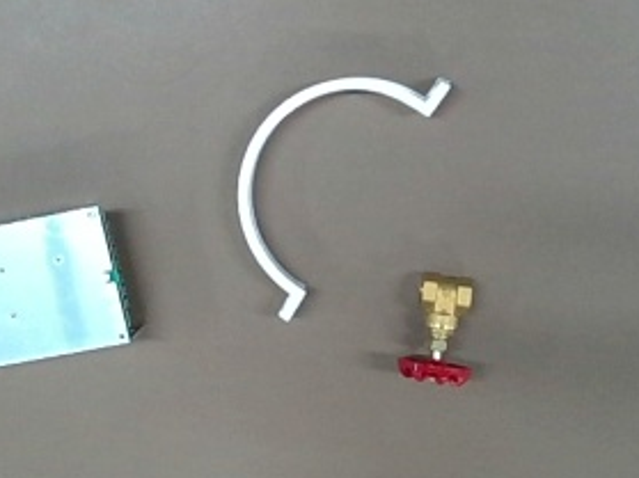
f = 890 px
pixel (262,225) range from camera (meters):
0.637
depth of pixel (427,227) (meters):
0.633
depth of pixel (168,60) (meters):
0.617
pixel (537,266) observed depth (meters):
0.635
